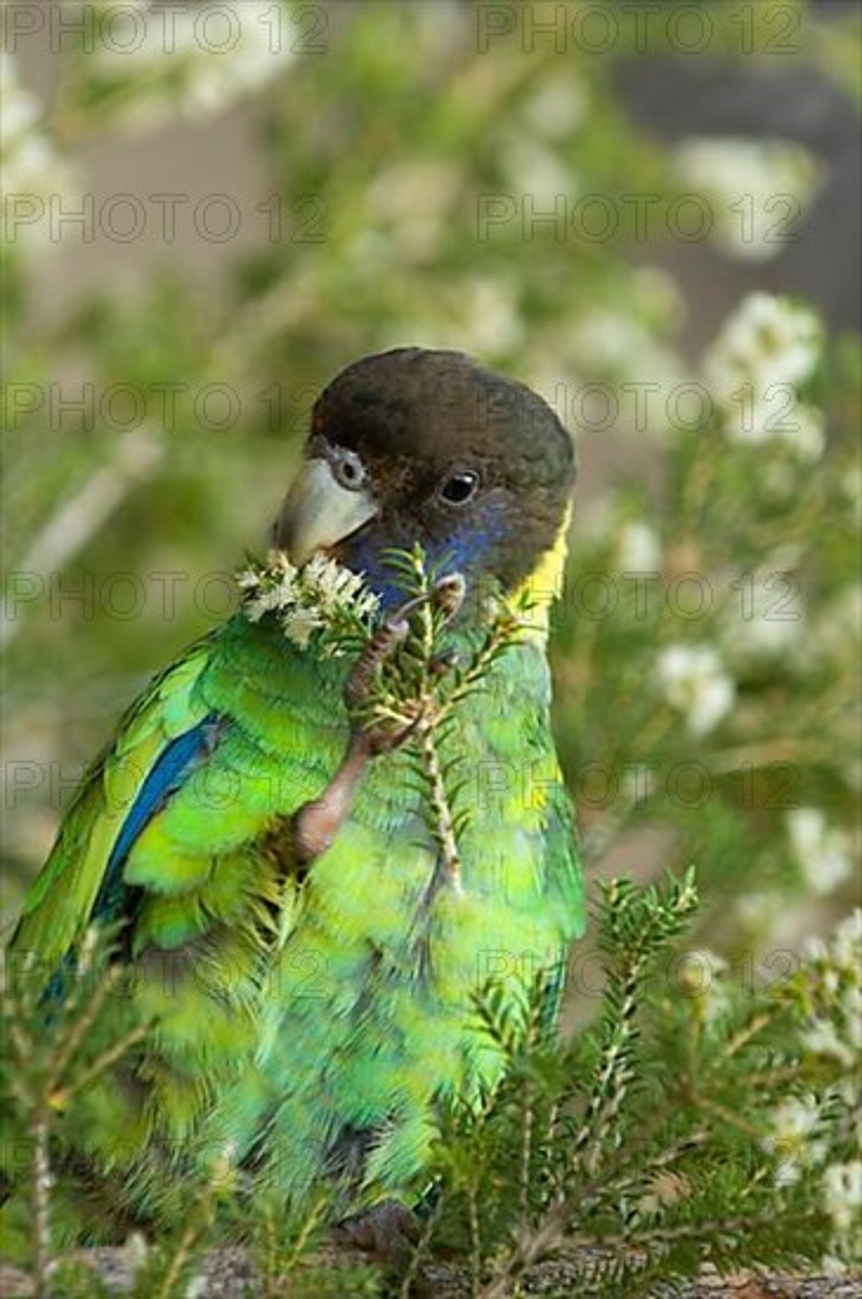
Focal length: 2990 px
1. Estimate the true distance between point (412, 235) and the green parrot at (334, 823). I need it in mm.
338 millimetres
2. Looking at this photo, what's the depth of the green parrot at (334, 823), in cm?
47.2 centimetres
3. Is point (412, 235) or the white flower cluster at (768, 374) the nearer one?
The white flower cluster at (768, 374)
